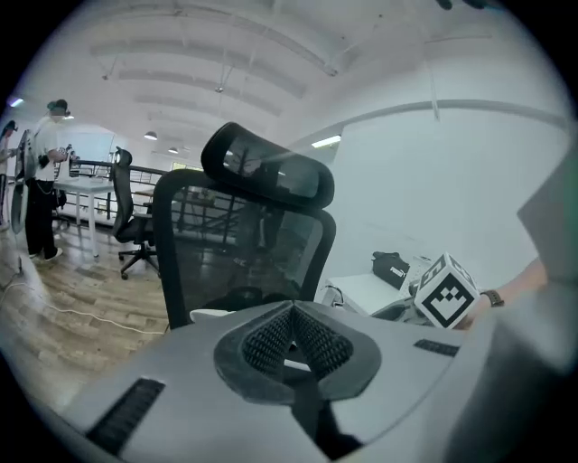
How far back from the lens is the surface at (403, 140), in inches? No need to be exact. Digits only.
31
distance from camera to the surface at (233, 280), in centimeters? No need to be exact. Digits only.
32
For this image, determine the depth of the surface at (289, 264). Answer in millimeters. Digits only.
420
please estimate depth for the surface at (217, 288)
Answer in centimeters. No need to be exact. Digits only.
30
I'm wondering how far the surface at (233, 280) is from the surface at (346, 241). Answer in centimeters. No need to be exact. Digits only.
106
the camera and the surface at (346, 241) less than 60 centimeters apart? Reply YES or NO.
NO
